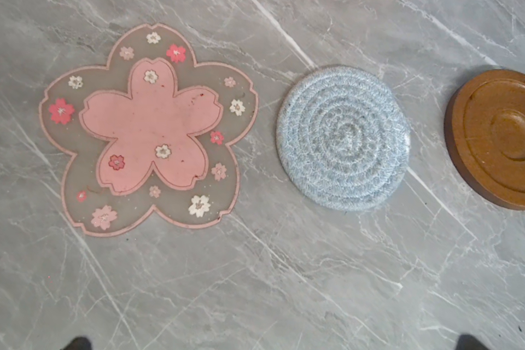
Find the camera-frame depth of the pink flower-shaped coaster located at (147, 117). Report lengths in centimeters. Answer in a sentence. The pink flower-shaped coaster located at (147, 117) sits 27.0 cm from the camera.
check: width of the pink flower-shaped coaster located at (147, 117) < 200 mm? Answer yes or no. Yes.
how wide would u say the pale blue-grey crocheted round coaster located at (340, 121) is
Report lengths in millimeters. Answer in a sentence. Width-wise, the pale blue-grey crocheted round coaster located at (340, 121) comes in at 103 mm.
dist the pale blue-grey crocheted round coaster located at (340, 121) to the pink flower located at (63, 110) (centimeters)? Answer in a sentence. The segment joining the pale blue-grey crocheted round coaster located at (340, 121) and the pink flower located at (63, 110) has a length of 20.2 cm.
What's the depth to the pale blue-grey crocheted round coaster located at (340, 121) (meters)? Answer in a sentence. The pale blue-grey crocheted round coaster located at (340, 121) appears at a camera distance of 0.283 m.
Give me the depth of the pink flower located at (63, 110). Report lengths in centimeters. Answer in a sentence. The pink flower located at (63, 110) is at a depth of 26.4 cm.
